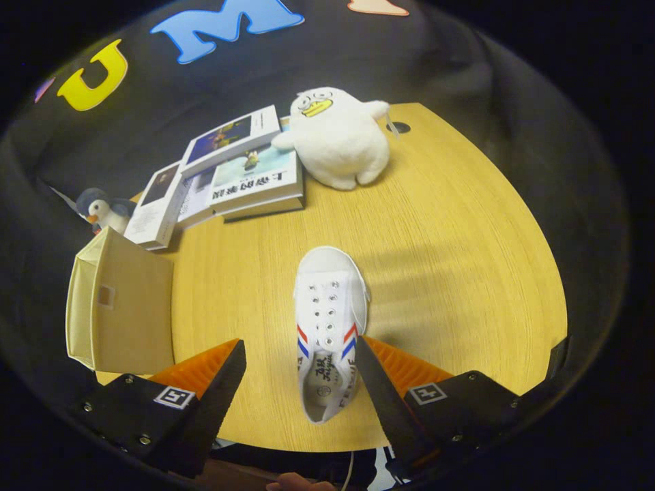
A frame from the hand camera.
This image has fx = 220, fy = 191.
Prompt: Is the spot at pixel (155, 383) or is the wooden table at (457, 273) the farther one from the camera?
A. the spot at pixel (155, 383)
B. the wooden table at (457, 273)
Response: B

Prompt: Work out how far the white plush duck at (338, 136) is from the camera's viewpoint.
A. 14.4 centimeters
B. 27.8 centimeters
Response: B

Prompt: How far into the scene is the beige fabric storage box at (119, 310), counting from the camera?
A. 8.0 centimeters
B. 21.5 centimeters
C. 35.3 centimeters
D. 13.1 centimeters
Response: B

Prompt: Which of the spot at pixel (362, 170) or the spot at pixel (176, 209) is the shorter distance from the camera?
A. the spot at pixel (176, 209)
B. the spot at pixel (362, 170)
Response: B

